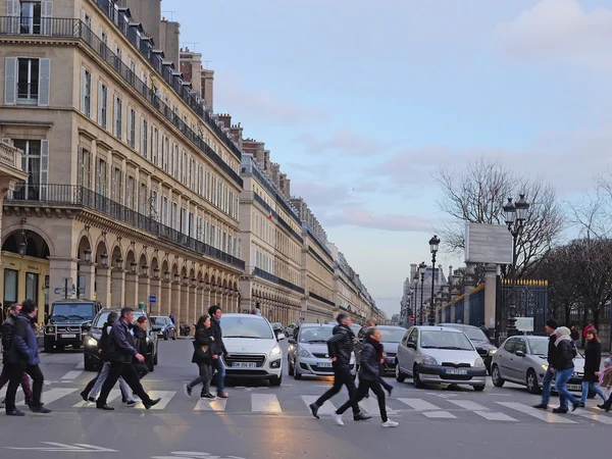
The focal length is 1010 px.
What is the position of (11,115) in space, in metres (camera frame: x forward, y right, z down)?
(47.16, -13.80, -5.33)

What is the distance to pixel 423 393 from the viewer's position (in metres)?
22.3

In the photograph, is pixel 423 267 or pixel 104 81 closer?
pixel 104 81

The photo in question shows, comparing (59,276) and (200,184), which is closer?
(59,276)

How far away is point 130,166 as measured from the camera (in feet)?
189

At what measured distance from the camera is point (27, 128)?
4741 centimetres

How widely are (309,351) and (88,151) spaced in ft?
89.9

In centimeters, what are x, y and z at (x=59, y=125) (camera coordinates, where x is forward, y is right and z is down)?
(4716, -1155, -485)

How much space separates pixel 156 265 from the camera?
210 ft

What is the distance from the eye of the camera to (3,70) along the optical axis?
4738 cm

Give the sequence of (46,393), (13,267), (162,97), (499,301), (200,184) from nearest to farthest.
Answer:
1. (46,393)
2. (499,301)
3. (13,267)
4. (162,97)
5. (200,184)

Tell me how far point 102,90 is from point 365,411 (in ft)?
124

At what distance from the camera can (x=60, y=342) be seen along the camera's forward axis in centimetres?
3797

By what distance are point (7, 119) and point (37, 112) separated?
4.55 ft

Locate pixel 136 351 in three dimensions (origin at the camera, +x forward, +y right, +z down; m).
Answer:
(16.47, -2.78, 2.00)

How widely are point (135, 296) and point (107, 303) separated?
6.60 m

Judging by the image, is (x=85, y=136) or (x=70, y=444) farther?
(x=85, y=136)

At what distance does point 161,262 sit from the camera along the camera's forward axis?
65.1m

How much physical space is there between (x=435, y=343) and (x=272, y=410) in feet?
25.6

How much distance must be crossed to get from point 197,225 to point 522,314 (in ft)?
93.0

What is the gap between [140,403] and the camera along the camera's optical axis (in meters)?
17.7

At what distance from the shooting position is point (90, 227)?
49.0m

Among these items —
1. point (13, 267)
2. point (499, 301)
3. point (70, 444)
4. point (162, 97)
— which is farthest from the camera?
point (162, 97)
